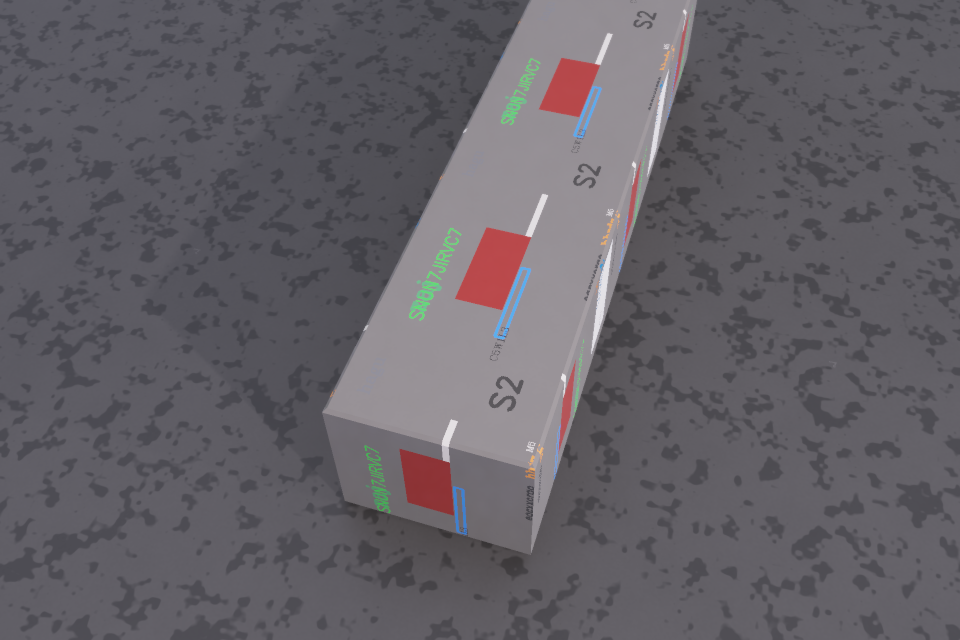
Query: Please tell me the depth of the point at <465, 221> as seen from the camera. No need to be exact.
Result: 23 centimeters.
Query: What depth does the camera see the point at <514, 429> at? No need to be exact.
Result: 19 centimeters.
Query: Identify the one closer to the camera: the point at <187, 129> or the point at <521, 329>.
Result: The point at <521, 329>.
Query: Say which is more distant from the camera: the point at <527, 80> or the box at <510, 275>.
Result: The point at <527, 80>.
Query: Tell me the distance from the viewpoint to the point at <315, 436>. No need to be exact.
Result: 24 centimeters.
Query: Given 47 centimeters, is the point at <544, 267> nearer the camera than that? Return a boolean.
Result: True
